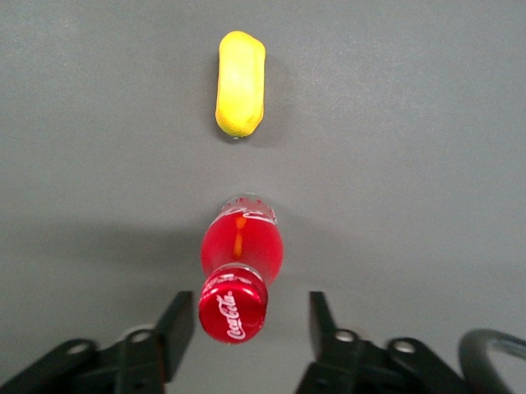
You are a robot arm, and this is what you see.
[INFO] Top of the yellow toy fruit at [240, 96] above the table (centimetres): 5
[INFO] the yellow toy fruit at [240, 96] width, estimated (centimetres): 4
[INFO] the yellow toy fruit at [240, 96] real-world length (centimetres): 8
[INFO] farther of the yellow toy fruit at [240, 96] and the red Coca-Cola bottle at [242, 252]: yellow toy fruit
